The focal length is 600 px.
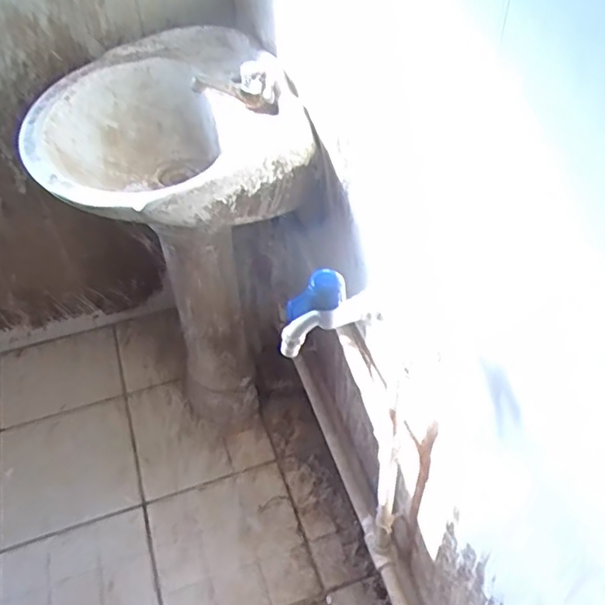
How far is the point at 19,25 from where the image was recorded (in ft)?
3.731

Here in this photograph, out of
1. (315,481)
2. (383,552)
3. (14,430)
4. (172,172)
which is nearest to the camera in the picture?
(383,552)

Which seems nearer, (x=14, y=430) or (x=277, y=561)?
(x=277, y=561)

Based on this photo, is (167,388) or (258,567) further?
(167,388)

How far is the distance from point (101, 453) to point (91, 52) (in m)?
0.905

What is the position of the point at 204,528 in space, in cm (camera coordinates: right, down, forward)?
(-21.0, 48.4, 128.8)

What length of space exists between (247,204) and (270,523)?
752 millimetres

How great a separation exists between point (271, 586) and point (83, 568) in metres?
0.391

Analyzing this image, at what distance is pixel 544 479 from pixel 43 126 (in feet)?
2.847

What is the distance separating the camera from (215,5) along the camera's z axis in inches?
47.75

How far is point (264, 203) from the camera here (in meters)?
0.868

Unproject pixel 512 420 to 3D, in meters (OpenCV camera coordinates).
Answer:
(0.185, 0.104, 0.531)

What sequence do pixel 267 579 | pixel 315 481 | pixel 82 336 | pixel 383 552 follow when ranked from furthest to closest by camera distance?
pixel 82 336
pixel 315 481
pixel 267 579
pixel 383 552

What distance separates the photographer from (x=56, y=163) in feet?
3.015

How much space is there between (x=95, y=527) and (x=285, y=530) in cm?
41.6

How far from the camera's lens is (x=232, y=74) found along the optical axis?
1.082 metres

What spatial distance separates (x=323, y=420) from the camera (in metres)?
1.195

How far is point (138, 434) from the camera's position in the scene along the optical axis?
4.827 ft

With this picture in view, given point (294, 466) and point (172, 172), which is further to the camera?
point (294, 466)

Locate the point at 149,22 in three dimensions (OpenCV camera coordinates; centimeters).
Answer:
(-29.5, -53.8, 116.0)

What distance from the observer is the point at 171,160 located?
1110mm

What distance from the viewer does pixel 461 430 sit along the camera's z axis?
0.642 m

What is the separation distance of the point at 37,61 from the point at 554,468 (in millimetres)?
1173
